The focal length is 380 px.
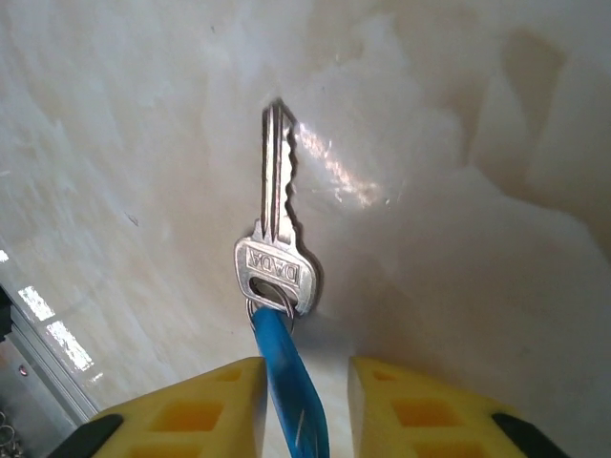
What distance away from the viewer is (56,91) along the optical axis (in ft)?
0.414

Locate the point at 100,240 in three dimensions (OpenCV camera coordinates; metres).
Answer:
(-0.082, 0.003, 0.150)

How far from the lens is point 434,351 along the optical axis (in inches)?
3.23

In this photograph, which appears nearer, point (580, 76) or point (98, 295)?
point (580, 76)

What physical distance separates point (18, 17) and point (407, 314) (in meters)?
0.151

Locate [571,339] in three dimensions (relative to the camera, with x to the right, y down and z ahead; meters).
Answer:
(0.047, 0.019, 0.065)

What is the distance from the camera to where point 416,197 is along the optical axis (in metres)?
0.071

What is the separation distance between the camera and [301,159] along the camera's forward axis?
0.270 ft

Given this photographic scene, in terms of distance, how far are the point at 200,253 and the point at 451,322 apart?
74 millimetres

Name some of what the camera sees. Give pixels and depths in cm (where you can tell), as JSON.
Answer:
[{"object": "small ring", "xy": [273, 303]}, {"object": "key", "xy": [275, 239], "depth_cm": 9.5}, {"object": "table", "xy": [477, 142], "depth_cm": 6.2}]

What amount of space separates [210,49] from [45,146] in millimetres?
101

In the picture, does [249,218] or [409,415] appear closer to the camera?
[409,415]

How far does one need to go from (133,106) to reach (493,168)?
96 millimetres

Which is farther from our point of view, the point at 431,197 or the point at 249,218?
the point at 249,218

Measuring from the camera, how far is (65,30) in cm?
11.1

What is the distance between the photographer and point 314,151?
8.0cm

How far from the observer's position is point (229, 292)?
11.5cm

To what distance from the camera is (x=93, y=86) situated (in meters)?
0.114
